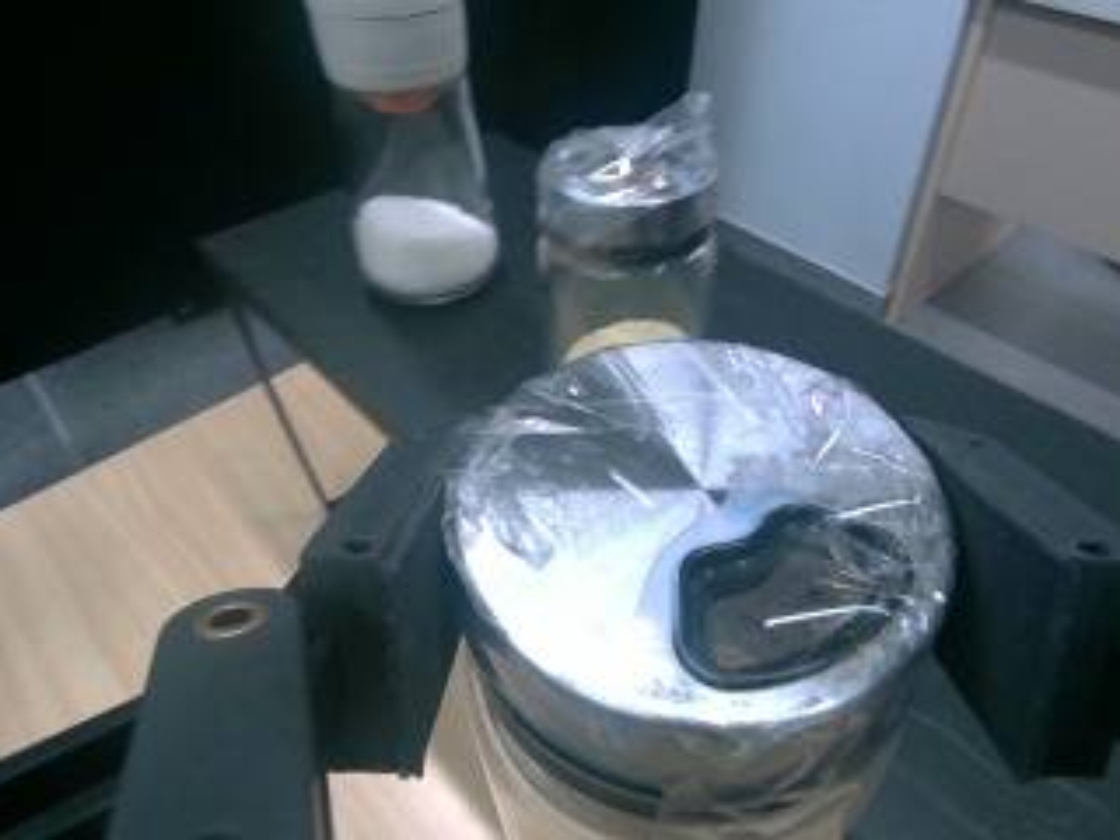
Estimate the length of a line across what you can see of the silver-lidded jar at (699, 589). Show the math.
Physical span ≈ 5.0 cm
Edges: (470, 589), (946, 589)
Span in pixels = 946 - 470 = 476 px
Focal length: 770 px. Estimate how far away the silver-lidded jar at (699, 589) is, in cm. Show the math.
Depth = focal length · physical span / span in pixels = 770 · 5.0 / 476 = 8.1 cm
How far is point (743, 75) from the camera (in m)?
1.79
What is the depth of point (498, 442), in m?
0.09
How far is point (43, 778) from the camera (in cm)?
6.3
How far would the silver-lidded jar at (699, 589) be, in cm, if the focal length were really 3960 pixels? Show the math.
Depth = focal length · physical span / span in pixels = 3960 · 5.0 / 476 = 41.6 cm
